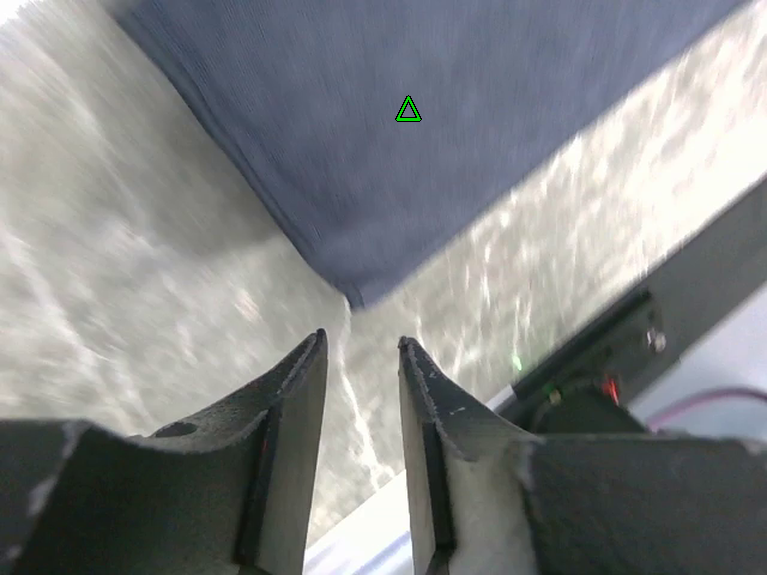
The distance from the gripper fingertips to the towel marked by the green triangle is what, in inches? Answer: ~4 inches
